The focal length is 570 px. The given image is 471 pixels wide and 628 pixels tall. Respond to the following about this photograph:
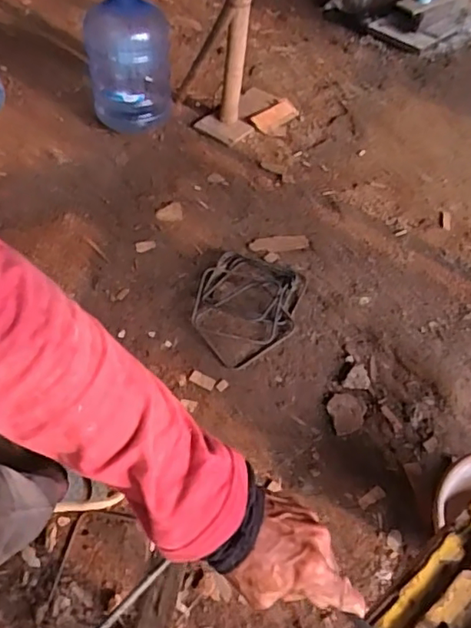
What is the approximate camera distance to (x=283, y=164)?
2.050m

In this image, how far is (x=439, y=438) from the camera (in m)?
1.401

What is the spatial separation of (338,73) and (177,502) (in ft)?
8.156

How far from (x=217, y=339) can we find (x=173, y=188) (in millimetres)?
688

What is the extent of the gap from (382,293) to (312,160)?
660 mm

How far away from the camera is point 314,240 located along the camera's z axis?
1814 millimetres

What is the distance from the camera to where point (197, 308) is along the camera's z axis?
1570 mm

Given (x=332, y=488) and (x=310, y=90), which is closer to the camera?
(x=332, y=488)

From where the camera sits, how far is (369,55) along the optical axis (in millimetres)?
2661

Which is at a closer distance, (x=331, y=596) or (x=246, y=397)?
(x=331, y=596)

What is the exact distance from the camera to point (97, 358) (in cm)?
35.4

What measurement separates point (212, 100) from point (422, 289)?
49.99 inches

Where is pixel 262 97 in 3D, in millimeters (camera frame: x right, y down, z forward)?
(110, -881, 2320)

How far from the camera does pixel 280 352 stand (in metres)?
1.517

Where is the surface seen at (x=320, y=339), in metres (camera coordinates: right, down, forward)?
(0.230, 0.069, 1.544)

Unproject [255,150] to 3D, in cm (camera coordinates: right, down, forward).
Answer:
(7.6, -61.9, 215.1)

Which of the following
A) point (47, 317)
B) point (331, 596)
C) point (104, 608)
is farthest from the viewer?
point (104, 608)

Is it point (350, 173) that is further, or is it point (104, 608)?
point (350, 173)

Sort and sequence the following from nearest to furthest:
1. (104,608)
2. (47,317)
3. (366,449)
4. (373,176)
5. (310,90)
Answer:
(47,317)
(104,608)
(366,449)
(373,176)
(310,90)

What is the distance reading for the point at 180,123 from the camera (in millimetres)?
2268

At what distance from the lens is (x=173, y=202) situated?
1.913m

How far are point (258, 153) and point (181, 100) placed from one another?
48.1 cm

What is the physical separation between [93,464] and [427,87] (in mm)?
2649
